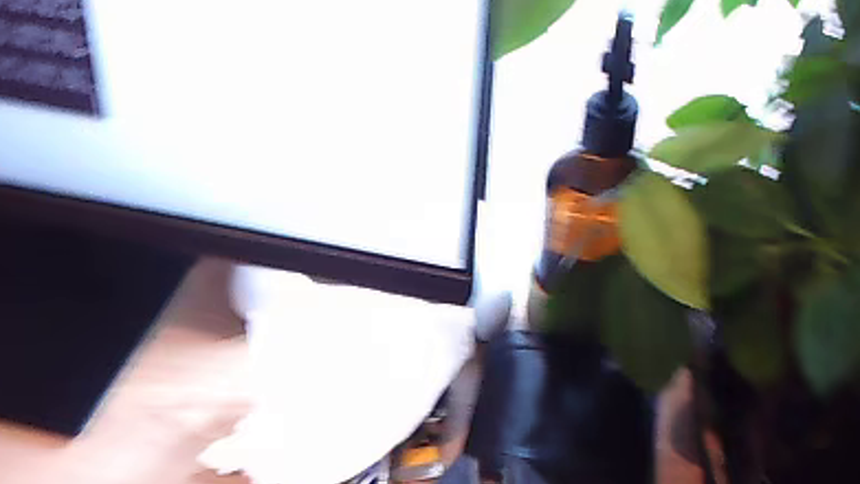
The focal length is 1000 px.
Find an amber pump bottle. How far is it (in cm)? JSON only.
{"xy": [579, 238], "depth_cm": 48.9}
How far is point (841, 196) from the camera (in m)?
0.329
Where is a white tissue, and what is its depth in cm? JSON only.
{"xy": [350, 361], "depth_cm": 47.9}
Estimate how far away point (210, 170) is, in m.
0.411
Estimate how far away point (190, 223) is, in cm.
42.9
